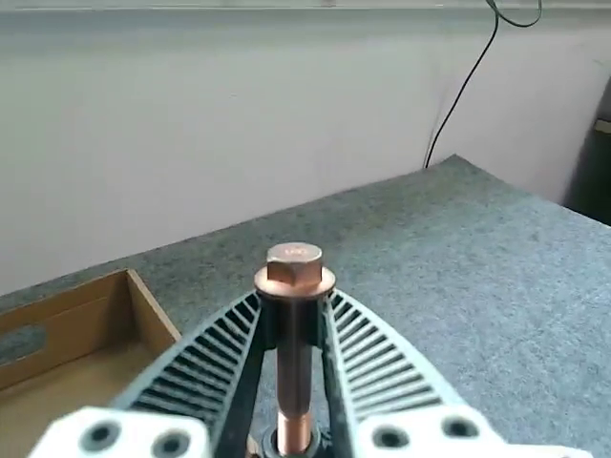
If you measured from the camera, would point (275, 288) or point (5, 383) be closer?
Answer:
Point (275, 288).
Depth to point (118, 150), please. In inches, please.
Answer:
About 15.1 in.
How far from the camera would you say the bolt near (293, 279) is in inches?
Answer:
About 4.4 in.
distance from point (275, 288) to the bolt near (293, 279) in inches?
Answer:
About 0.2 in.
